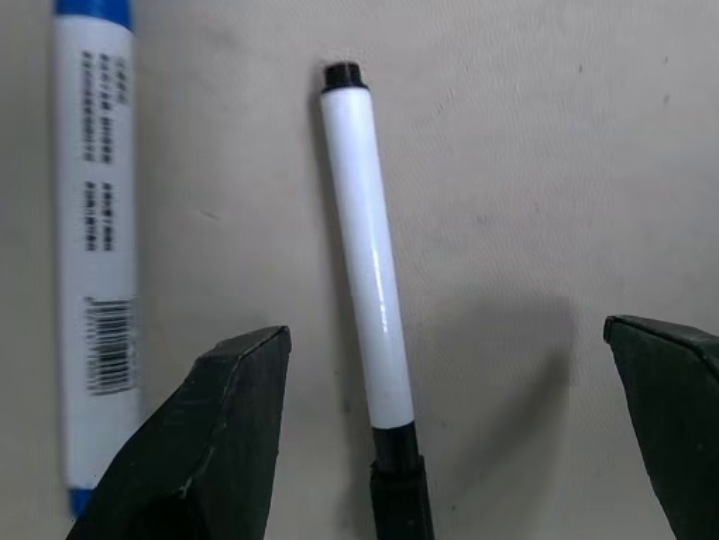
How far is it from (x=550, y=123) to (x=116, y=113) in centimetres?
8.6

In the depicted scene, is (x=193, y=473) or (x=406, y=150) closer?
(x=193, y=473)

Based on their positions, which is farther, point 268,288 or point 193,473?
point 268,288

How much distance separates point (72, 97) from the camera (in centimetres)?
10.3

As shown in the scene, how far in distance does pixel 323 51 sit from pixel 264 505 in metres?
0.084

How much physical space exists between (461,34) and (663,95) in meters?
0.044

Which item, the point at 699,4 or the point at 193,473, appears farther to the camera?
the point at 699,4

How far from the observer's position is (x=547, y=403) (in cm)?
11.9

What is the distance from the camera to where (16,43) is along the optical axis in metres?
0.110

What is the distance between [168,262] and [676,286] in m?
0.107

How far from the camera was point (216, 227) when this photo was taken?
0.115m

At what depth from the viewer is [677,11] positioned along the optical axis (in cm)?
11.0

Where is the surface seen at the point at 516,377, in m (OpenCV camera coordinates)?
(0.034, 0.023, 0.119)

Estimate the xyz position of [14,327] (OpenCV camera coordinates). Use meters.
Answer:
(-0.070, 0.012, 0.116)

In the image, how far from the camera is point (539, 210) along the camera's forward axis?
114 mm

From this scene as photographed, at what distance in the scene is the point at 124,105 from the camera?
0.355 ft

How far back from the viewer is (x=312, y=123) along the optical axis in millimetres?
114

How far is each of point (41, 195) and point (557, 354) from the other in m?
0.112

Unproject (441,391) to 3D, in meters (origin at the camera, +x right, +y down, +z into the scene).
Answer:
(0.018, 0.026, 0.120)

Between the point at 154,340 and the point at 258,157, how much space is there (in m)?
0.044

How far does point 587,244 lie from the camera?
0.375 feet
